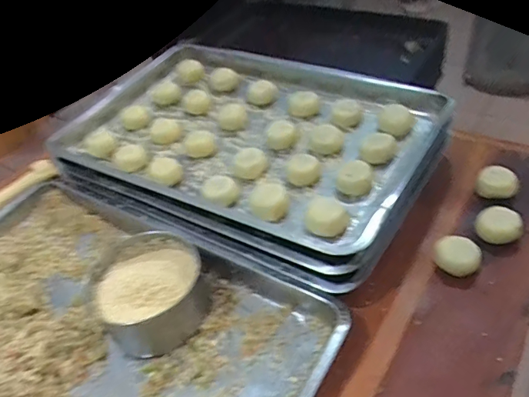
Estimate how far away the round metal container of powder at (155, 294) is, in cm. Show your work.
Endpoints: (148, 231), (148, 358)
True span: about 16.5 cm
Apparent span = 358 - 231 = 127 px
Focal length: about 450 px
Depth = focal length * true span / apparent span = 450 * 16.5 / 127 = 58.5 cm
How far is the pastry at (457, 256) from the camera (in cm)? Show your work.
Endpoints: (433, 256), (482, 256)
True span: about 6.4 cm
Apparent span = 482 - 433 = 49 px
Depth = focal length * true span / apparent span = 450 * 6.4 / 49 = 58.8 cm
